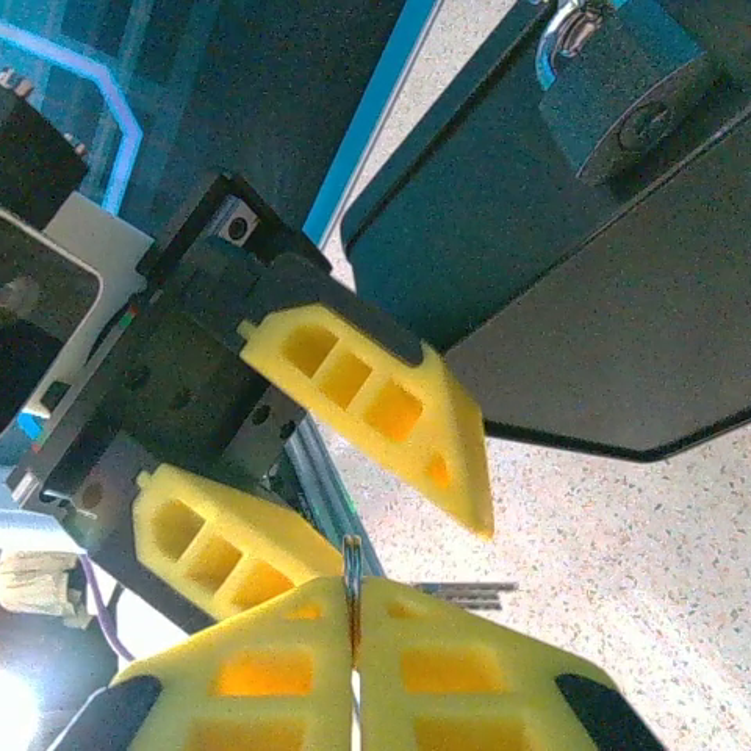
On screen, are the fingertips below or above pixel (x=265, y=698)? above
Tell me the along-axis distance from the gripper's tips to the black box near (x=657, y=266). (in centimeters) 8.4 cm
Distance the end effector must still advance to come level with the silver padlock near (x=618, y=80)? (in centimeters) 7.4 cm
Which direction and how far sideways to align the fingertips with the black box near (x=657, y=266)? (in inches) 3.0 in to the right
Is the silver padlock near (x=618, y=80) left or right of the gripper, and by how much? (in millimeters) 55 mm to the right
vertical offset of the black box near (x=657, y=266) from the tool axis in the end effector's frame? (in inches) 1.2 in up
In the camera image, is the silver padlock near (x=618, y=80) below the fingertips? no
